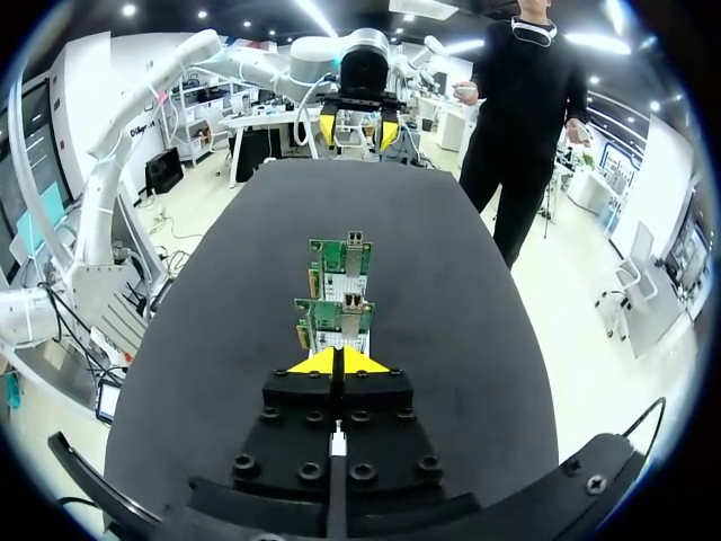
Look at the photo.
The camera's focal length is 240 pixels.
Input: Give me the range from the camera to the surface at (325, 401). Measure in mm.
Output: 71 mm
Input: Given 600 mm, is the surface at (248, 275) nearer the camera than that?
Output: Yes
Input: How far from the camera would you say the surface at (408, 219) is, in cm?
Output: 52.8 cm
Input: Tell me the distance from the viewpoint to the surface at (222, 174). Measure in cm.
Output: 266.0 cm
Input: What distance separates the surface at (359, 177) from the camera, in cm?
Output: 67.9 cm
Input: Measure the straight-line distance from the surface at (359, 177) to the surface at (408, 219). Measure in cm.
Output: 23.9 cm
